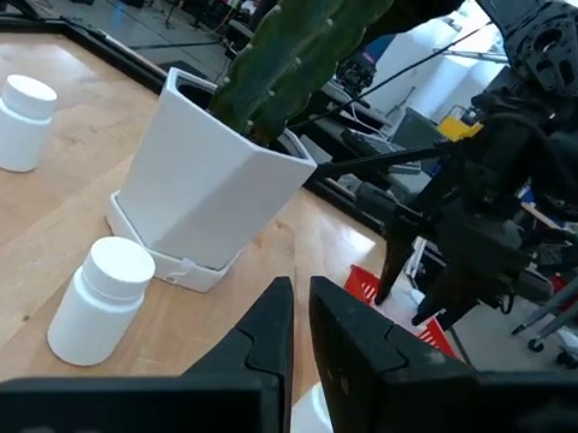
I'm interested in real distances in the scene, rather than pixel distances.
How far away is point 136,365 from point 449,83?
415.5cm

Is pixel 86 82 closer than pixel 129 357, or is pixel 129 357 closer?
pixel 129 357

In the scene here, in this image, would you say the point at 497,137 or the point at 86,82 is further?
the point at 86,82

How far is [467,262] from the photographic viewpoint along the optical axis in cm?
31.2

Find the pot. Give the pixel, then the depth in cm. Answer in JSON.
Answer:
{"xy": [223, 181], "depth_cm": 26.9}

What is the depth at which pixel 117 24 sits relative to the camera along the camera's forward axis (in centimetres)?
346.5

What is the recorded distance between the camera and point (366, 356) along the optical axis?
0.210ft

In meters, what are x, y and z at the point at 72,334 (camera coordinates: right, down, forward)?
(-0.119, 0.066, 0.206)

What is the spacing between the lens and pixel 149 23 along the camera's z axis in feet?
13.36

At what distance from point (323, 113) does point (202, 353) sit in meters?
0.93

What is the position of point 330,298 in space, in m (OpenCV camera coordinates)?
(0.009, 0.019, 0.089)

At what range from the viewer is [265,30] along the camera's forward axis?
10.71 inches

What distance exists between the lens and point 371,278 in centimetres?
43.7

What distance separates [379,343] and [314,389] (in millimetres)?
192

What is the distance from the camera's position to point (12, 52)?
0.48 meters

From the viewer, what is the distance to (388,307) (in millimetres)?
379

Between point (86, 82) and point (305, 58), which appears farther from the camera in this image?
point (86, 82)

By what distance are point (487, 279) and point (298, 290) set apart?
0.612 ft
